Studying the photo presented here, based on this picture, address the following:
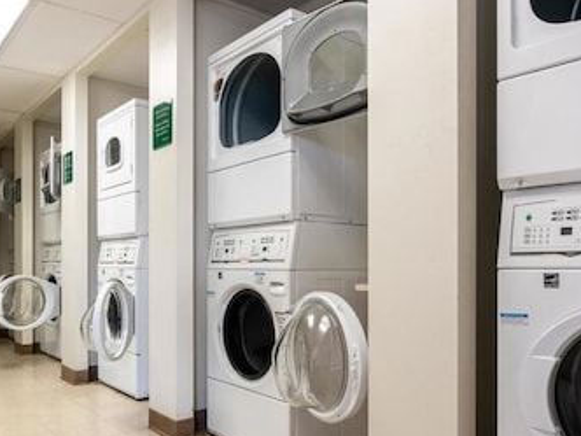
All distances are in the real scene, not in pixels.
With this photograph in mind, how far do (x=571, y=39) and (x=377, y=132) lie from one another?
599 millimetres

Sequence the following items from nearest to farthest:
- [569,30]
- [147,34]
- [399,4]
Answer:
[569,30], [399,4], [147,34]

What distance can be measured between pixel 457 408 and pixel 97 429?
2.32 m

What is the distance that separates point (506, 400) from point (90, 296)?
12.2 ft

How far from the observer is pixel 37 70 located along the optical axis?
435 cm

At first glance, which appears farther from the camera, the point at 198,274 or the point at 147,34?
the point at 147,34

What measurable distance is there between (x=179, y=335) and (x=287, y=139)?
1.27 metres

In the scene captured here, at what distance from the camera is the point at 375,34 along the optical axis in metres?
1.84

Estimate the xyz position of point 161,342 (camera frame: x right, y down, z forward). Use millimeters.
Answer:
(-769, 742, 3000)

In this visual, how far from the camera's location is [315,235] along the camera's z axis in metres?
2.54

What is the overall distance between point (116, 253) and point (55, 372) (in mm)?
1548

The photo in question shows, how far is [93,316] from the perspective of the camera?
3651mm

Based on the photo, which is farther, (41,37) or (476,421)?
(41,37)

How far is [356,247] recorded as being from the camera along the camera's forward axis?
2.73 meters

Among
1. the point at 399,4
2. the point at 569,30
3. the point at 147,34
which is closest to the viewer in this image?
the point at 569,30

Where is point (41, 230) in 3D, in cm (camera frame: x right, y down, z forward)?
(-266, 14, 538)

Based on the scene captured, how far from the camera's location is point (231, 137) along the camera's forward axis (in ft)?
9.78

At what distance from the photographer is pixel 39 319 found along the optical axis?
15.4ft

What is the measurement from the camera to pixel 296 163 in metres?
2.49

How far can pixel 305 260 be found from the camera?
248 centimetres

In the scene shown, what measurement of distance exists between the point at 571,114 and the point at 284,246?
1377 millimetres

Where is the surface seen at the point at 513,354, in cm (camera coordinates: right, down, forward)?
(61, 38, 145)

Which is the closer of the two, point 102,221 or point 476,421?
point 476,421
